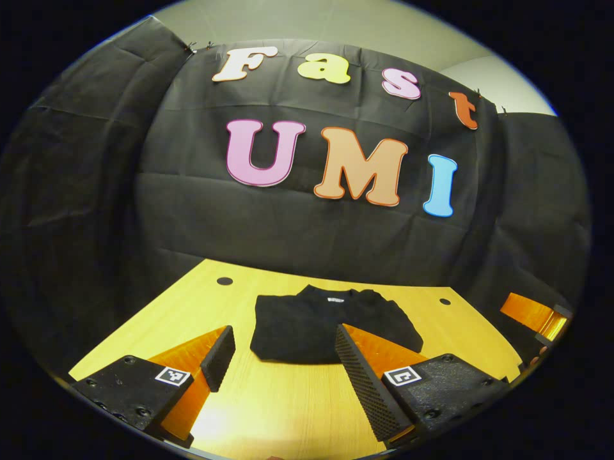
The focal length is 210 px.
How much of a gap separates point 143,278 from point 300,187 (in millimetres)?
928

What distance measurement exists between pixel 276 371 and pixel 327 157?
0.77 metres

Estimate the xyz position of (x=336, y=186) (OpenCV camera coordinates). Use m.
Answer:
(0.113, -0.186, 0.750)

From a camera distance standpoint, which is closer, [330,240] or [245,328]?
[245,328]

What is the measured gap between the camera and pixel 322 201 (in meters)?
0.76

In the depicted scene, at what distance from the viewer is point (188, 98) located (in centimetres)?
64.9

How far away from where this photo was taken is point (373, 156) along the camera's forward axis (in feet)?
2.38

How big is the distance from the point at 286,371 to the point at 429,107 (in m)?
1.24

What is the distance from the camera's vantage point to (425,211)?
0.77 metres

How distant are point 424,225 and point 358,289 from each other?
0.42 metres

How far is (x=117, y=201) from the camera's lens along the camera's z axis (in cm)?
55.0

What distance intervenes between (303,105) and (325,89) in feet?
0.49

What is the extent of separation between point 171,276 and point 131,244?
276mm

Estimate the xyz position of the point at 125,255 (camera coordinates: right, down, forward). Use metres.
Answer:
(-0.822, 0.131, 0.642)

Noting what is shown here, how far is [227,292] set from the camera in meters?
0.52

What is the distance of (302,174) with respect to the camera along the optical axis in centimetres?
74.3

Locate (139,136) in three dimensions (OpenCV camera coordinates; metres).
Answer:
(-0.737, -0.492, 0.580)

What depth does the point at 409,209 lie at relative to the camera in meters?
0.77

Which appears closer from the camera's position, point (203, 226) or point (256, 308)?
point (256, 308)

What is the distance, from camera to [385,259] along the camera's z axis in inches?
31.87
